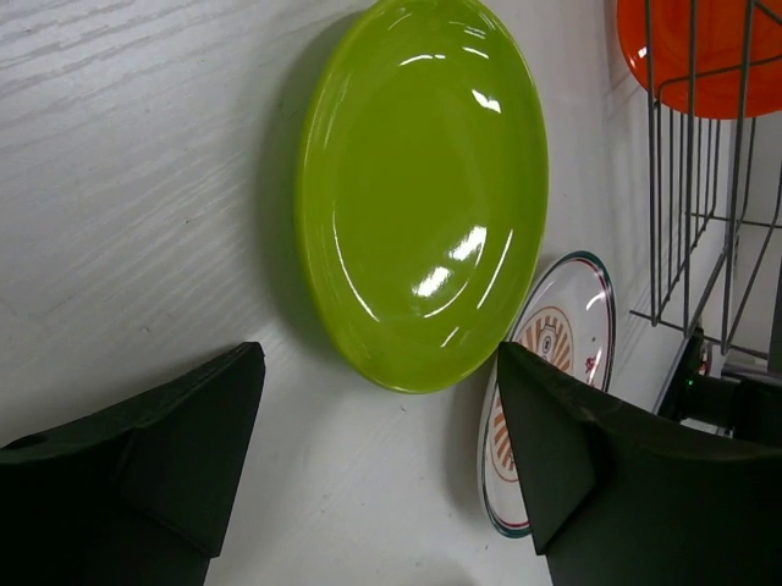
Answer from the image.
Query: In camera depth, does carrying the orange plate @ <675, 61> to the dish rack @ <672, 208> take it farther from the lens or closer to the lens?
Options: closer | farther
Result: farther
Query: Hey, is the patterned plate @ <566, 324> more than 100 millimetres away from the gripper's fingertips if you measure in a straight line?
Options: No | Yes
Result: Yes
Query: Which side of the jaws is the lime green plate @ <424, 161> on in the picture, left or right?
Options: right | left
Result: right
